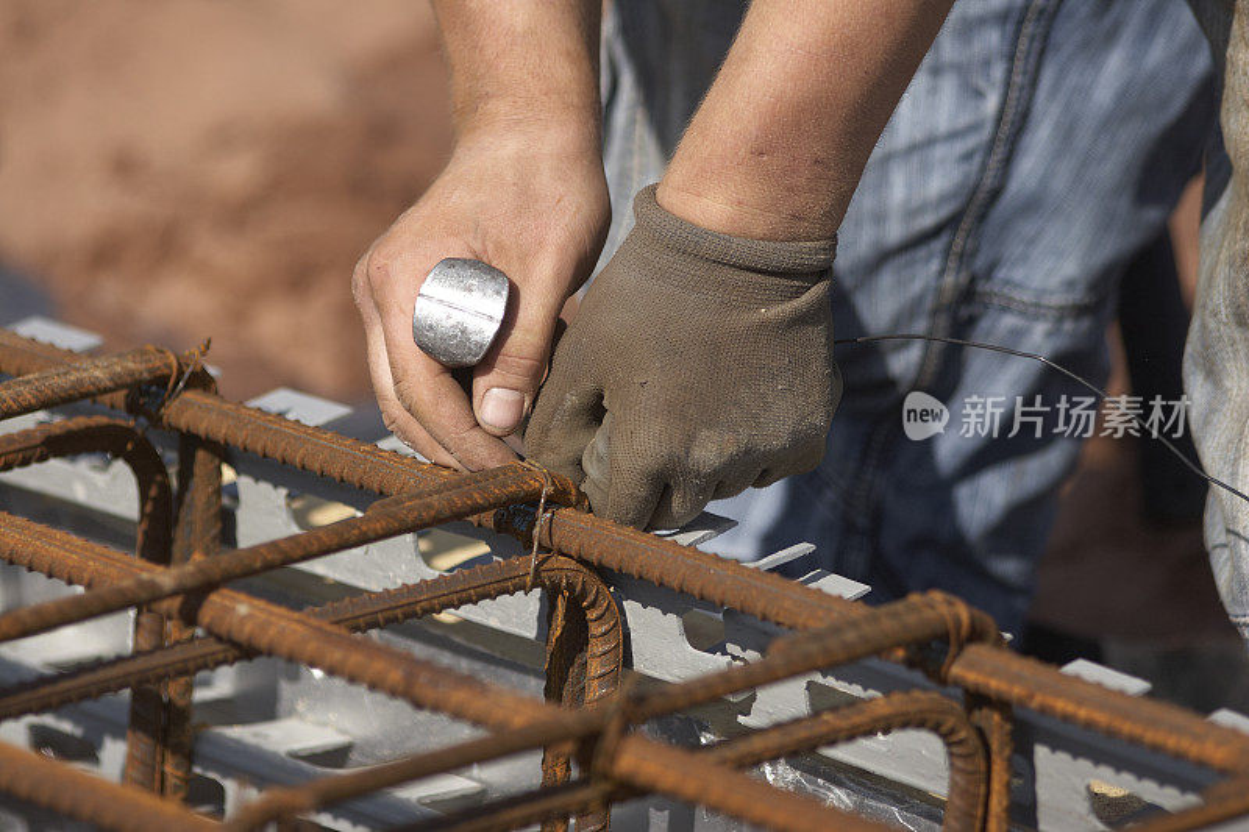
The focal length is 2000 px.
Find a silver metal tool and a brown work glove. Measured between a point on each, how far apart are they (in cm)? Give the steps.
Silver metal tool: at (459, 311), depth ≈ 78.6 cm
Brown work glove: at (690, 370), depth ≈ 77.3 cm
Difference in the image plane ≈ 9.3 cm
Depth difference = 78.6 − 77.3 = 1.3 cm
Straight-line distance = √(difference in the image plane² + depth difference²) = √(9.3² + 1.3²) = 9.4 cm
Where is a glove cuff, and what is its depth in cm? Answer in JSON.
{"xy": [729, 244], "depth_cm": 77.0}
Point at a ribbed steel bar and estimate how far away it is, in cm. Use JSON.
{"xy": [676, 698], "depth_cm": 59.8}
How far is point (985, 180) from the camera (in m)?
1.045
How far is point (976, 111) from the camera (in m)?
1.029
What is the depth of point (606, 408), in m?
0.795
